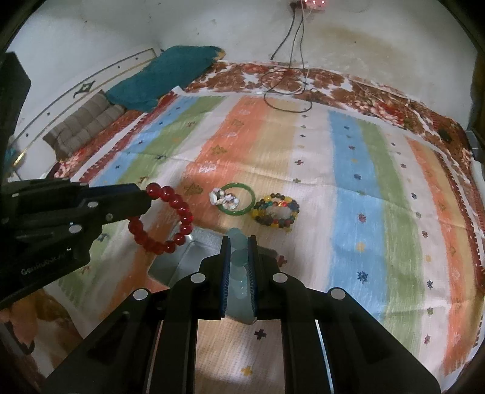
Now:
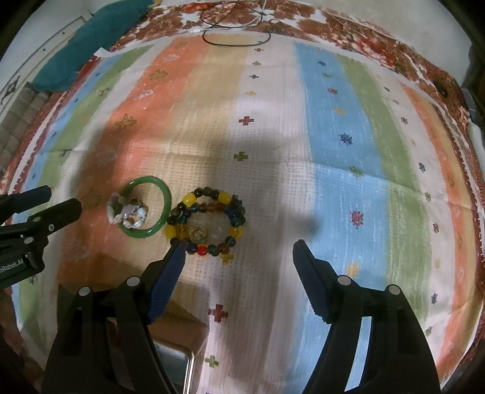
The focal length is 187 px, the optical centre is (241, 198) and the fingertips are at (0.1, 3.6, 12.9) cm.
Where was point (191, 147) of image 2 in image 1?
[267, 172]
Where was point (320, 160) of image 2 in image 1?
[340, 186]
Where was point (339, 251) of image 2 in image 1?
[351, 234]
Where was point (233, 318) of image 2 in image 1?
[290, 264]
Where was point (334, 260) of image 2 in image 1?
[348, 238]
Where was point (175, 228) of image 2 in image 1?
[258, 211]
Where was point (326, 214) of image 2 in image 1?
[343, 213]
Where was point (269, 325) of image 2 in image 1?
[311, 270]
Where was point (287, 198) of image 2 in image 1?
[322, 203]
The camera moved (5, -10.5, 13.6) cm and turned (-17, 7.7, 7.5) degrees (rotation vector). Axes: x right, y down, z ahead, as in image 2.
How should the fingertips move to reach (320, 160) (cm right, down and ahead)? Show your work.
In image 1: (340, 186)
Lens distortion: large, but it mostly cancels out here
Corrected for the turn = (340, 186) rotated by (17, -7.7, -7.5) degrees = (310, 118)
Parallax in y = 118 - 160 = -42 px
Pixels from centre = 118 - 198 = -80 px
Depth = (focal length * move down - pixels from centre * move ahead) / parallax = (187 * (-10.5) - (-80) * 13.6) / (-42) = (-1963.5 - (-1088)) / (-42) = -875.5 / (-42) = 20.8 cm
Right of the camera ~ 9.4 cm
Down from the camera ~ -4.5 cm
From the fingertips = (right, down, depth) - fingertips = (9.4, -4.5, 20.8) - (0.1, 3.6, 12.9) = (9.3, -8.1, 7.9) cm
Is that point where the fingertips would close? no
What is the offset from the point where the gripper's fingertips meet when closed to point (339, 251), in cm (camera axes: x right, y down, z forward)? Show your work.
In image 1: (351, 234)
Lens distortion: large, but it mostly cancels out here
Corrected for the turn = (351, 234) rotated by (17, -7.7, -7.5) degrees = (319, 165)
Parallax in y = 165 - 251 = -86 px
Pixels from centre = 165 - 198 = -33 px
Depth = (focal length * move down - pixels from centre * move ahead) / parallax = (187 * (-10.5) - (-33) * 13.6) / (-86) = (-1963.5 - (-448.8)) / (-86) = -1514.7 / (-86) = 17.6 cm
Right of the camera ~ 10.5 cm
Down from the camera ~ 5.7 cm
From the fingertips = (right, down, depth) - fingertips = (10.5, 5.7, 17.6) - (0.1, 3.6, 12.9) = (10.4, 2.1, 4.7) cm
Is that point where the fingertips would close? no
